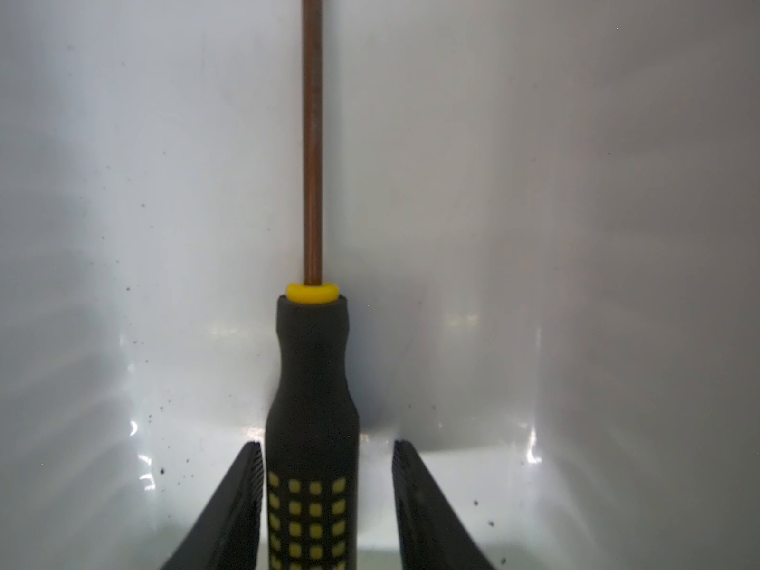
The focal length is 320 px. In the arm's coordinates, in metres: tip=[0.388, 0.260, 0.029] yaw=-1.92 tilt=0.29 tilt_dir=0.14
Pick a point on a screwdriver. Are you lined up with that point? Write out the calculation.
Screwdriver: pixel (311, 424)
Spot straight below the gripper: (333, 459)
Gap right in the image ~ -0.006 m
Gap up in the image ~ 0.013 m
Image right, in the arm's axes = (cos(yaw), sin(yaw)) = (cos(-1.92), sin(-1.92)) = (-0.342, -0.940)
Image up, in the arm's axes = (-sin(yaw), cos(yaw)) = (0.940, -0.342)
Move = gap right * image right + gap up * image up = -0.006 * (-0.342, -0.940) + 0.013 * (0.940, -0.342) = (0.014, 0.001) m
Target = tip + move = (0.388, 0.260) + (0.014, 0.001) = (0.402, 0.261) m
Length of the move = sqrt(0.014**2 + 0.001**2) = 0.014 m
Lined up (within 0.02 m)? 0.014 < 0.02, so yes
